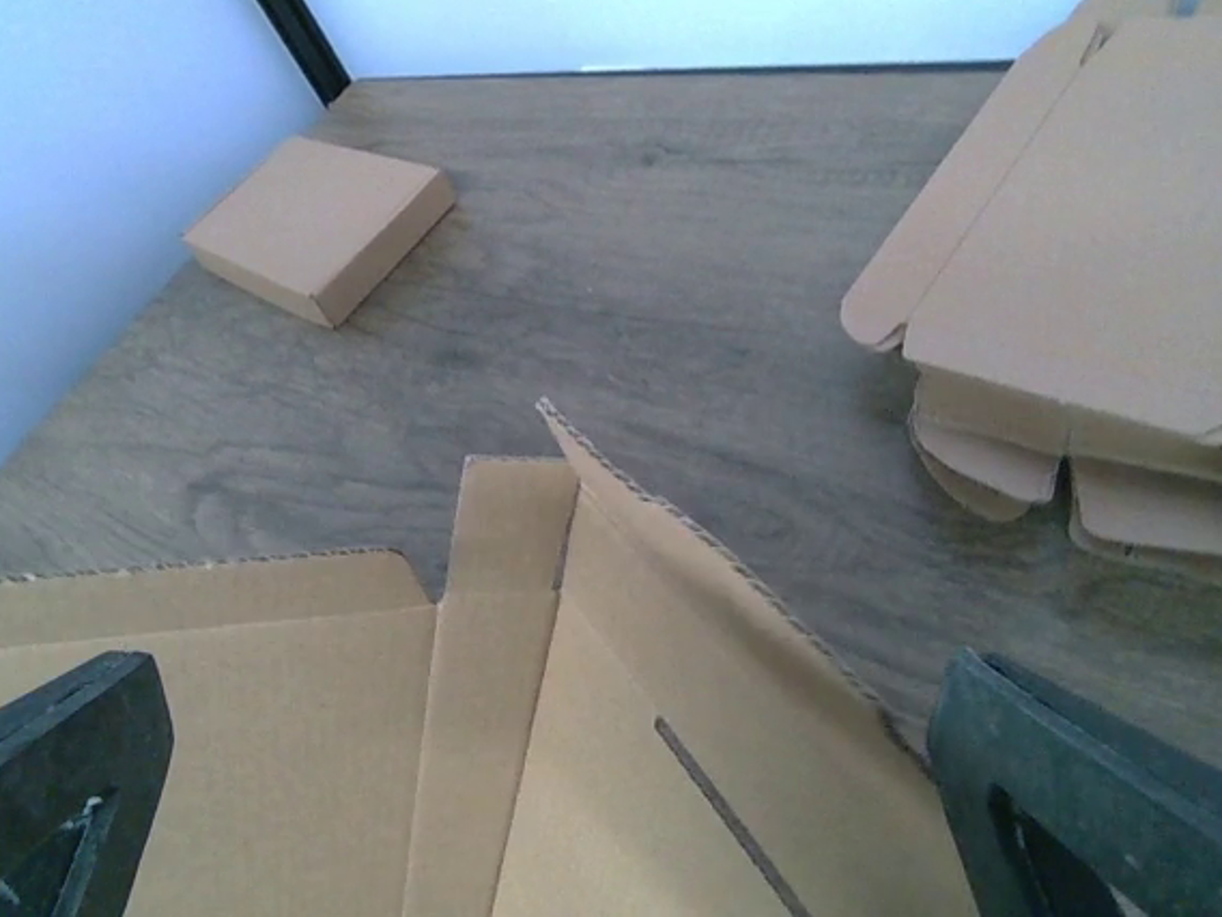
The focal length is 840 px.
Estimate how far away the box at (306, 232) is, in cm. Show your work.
True size ≈ 14.1 cm
Edge pixels: (252, 291), (380, 155)
Apparent size = √((380 - 252)² + (291 - 155)²) = 187 px
Depth = focal length · true size / apparent size = 840 · 14.1 / 187 = 63.3 cm
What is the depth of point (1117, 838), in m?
0.07
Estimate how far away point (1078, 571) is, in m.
0.31
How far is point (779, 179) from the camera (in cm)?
50.8
